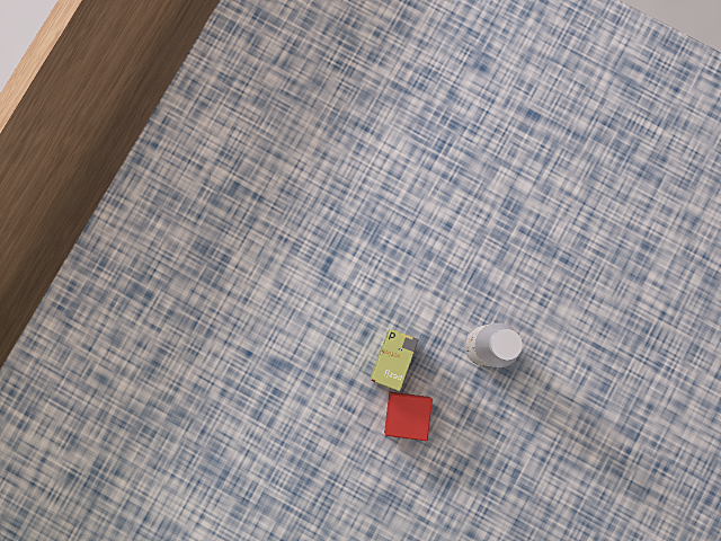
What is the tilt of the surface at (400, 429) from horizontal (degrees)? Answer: Around 1 deg
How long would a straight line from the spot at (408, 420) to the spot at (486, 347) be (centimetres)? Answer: Around 12.7 centimeters
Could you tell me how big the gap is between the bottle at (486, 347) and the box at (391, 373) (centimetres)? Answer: Around 5.8 centimeters
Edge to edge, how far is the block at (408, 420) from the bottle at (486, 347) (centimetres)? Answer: Around 6.3 centimeters
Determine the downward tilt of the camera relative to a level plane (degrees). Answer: Around 84 deg
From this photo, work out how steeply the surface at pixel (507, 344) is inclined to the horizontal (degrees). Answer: Around 0 deg
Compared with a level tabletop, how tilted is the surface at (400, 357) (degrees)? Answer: Around 0 deg
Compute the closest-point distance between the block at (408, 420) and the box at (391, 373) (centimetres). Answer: Around 0.4 centimeters
